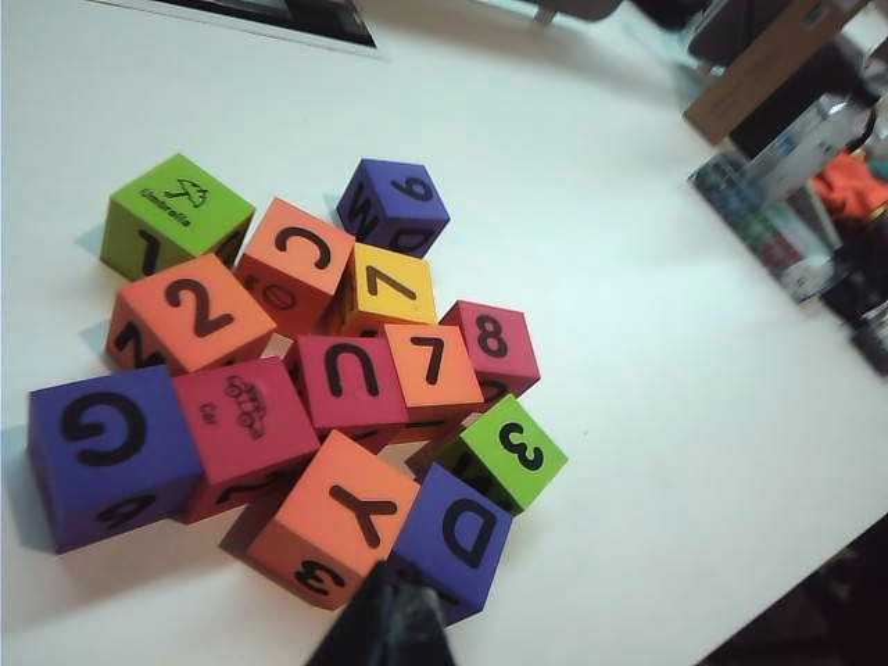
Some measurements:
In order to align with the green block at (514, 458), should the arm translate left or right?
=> right
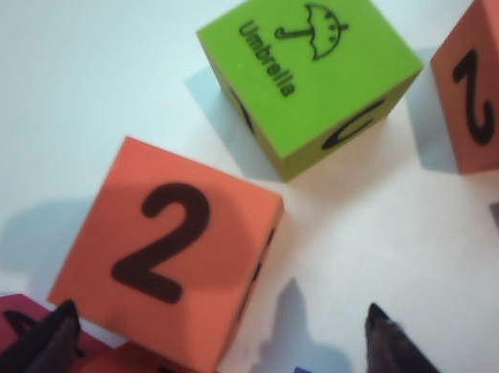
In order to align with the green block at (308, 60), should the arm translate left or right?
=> right
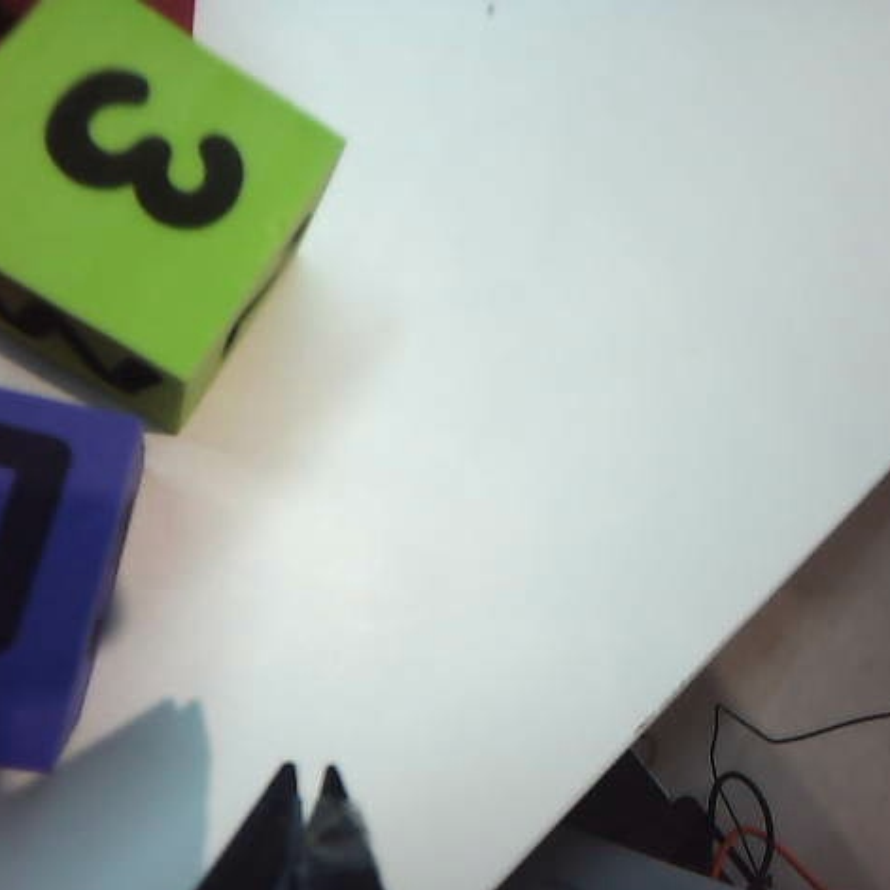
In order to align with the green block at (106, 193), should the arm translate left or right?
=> left
